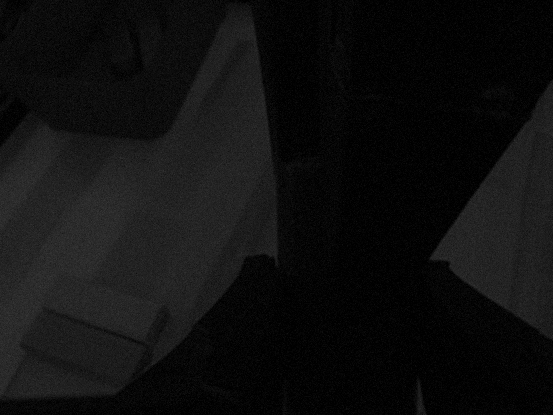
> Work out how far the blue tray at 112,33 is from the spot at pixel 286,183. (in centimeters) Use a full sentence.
Taking depth into account, the blue tray at 112,33 and the spot at pixel 286,183 are 45.0 centimeters apart.
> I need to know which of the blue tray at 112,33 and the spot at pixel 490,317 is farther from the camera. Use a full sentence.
Checking the blue tray at 112,33 against the spot at pixel 490,317, the farther from the camera turns out to be the blue tray at 112,33.
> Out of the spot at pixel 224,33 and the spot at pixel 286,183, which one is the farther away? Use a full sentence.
Between the spot at pixel 224,33 and the spot at pixel 286,183, the one lying at greater depth is the spot at pixel 224,33.
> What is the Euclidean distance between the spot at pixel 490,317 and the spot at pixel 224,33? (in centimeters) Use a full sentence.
distance from the spot at pixel 490,317 to the spot at pixel 224,33 is roughly 45.3 centimeters
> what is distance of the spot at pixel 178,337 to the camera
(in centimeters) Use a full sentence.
The range from the camera to the spot at pixel 178,337 is 34.0 centimeters.
